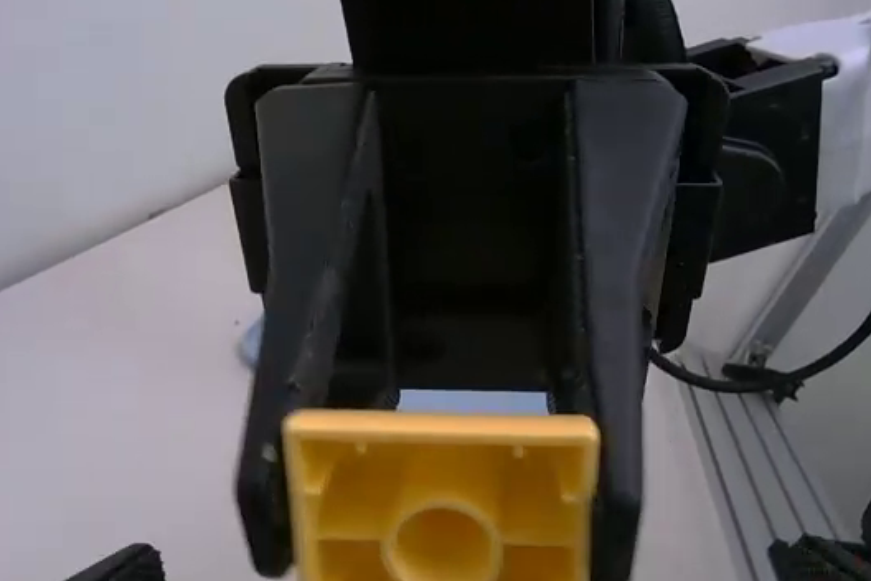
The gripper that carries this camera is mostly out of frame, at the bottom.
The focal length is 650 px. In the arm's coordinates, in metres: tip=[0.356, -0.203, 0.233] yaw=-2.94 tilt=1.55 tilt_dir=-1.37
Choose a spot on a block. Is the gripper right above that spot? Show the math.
Block: pixel (444, 575)
Spot straight below the gripper: (476, 576)
Offset right in the image ≈ -0.011 m
Offset up in the image ≈ -0.022 m
Image right, in the arm's axes = (cos(yaw), sin(yaw)) = (cos(-2.94), sin(-2.94)) = (-0.980, -0.200)
Image up, in the arm's axes = (-sin(yaw), cos(yaw)) = (0.200, -0.980)
Move = offset right × image right + offset up × image up = -0.011 × (-0.980, -0.200) + (-0.022) × (0.200, -0.980) = (0.006, 0.024) m
Goal = tip + move = (0.356, -0.203) + (0.006, 0.024) = (0.362, -0.179) m
Distance to move = √(0.006² + 0.024²) = 0.025 m
Lined up (within 0.02 m)? 0.025 ≥ 0.02, so no
